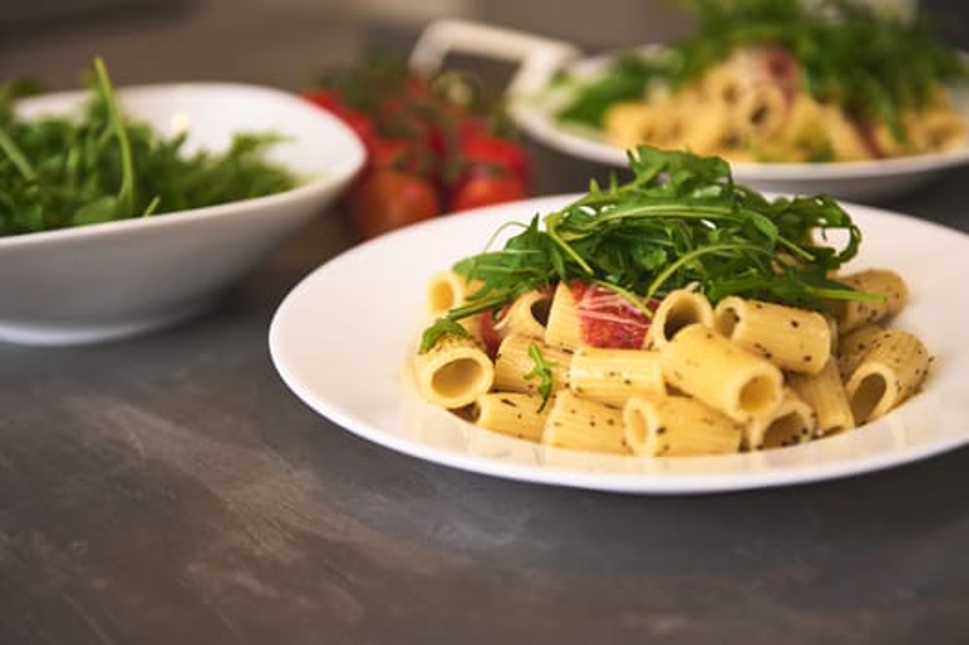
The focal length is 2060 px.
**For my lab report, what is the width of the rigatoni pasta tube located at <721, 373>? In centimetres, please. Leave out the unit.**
2.2

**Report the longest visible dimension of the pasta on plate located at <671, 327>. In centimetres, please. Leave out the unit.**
16.8

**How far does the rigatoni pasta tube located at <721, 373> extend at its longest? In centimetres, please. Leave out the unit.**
4.1

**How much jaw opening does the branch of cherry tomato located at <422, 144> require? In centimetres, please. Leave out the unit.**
11.0

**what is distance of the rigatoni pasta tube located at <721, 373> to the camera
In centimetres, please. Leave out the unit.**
66.0

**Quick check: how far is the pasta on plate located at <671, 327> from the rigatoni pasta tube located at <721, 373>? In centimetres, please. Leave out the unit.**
5.5

